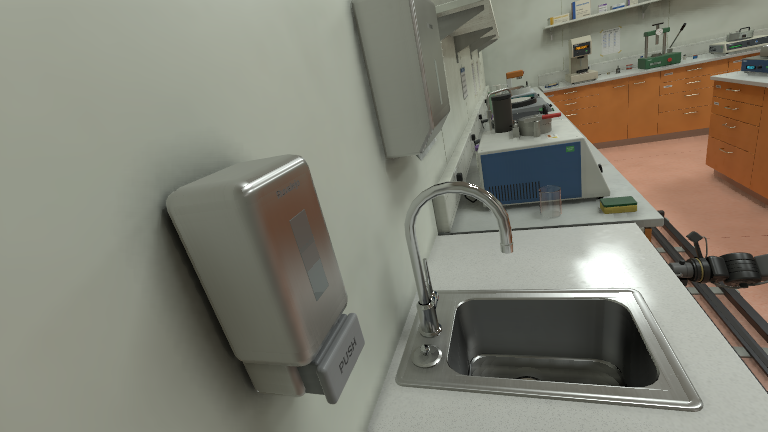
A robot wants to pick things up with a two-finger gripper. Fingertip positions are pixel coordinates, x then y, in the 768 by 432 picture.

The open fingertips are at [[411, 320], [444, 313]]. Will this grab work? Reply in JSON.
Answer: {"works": true}

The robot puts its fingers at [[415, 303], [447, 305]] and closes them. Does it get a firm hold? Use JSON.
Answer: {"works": false, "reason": "misses"}

